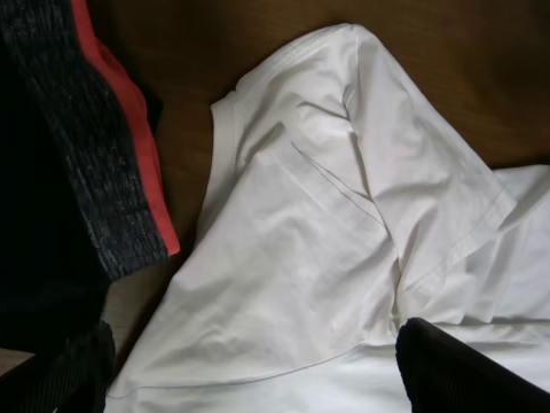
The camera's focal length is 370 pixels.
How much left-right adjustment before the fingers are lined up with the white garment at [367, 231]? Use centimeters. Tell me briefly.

9.5 cm right or so.

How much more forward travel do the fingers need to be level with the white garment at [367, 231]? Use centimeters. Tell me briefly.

20.8 cm ahead.

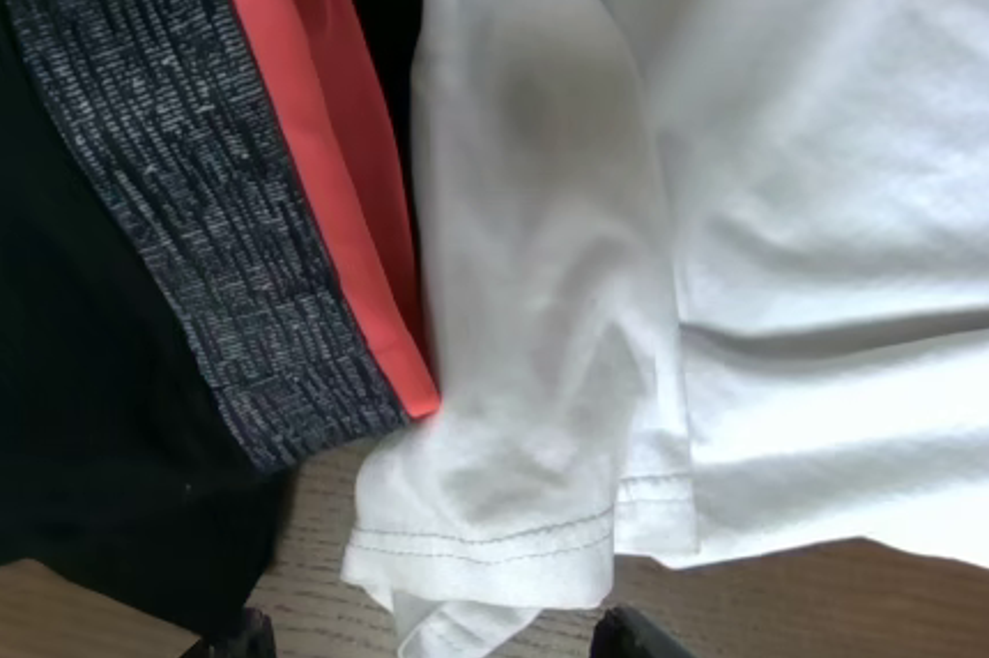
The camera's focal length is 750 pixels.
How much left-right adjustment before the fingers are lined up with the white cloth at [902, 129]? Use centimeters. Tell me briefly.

11.9 cm right or so.

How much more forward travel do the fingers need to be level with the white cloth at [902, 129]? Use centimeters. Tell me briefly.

12.8 cm ahead.

